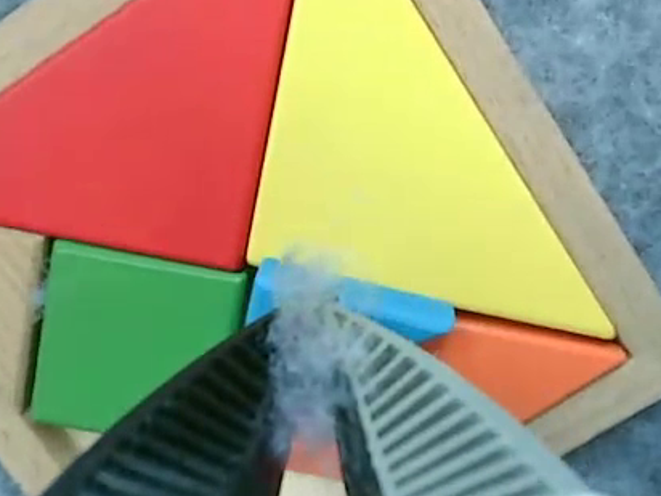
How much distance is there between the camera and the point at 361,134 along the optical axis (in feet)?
0.404

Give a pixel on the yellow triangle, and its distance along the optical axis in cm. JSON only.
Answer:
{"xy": [390, 137], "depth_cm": 12.3}

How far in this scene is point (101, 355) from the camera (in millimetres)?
135

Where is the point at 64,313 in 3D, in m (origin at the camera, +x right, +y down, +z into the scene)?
(-0.048, 0.012, 0.134)

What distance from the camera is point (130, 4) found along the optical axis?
4.75 inches

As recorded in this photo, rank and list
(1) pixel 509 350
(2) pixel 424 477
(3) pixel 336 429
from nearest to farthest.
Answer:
(2) pixel 424 477, (3) pixel 336 429, (1) pixel 509 350

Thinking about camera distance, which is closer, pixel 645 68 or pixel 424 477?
pixel 424 477

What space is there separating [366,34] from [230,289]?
50mm

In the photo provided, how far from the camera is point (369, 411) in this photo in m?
0.099

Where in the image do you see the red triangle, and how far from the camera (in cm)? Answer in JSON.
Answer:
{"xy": [125, 129], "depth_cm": 12.5}

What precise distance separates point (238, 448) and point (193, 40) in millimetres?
67

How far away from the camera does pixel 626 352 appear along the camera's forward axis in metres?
0.130

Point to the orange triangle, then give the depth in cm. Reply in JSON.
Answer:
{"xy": [538, 366], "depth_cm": 13.0}

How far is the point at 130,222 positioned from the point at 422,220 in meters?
0.051

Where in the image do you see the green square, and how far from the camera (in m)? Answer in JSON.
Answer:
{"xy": [135, 333], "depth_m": 0.133}

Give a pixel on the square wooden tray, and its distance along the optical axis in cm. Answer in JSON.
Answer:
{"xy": [519, 111], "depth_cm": 12.1}

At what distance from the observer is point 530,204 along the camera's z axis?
0.407 feet

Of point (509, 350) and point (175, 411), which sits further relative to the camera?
point (509, 350)

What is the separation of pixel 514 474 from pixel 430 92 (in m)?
0.064

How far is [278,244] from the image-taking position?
0.128 metres

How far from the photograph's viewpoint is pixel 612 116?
0.423 feet

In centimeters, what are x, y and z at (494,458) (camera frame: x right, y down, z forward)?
(2.0, 2.5, 8.8)
